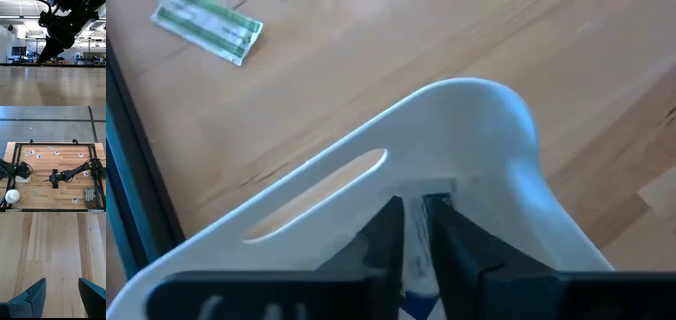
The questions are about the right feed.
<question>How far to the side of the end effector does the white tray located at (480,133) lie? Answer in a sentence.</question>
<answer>The left/right gap between the gripper fingers and the white tray located at (480,133) measures 20 mm to the right.</answer>
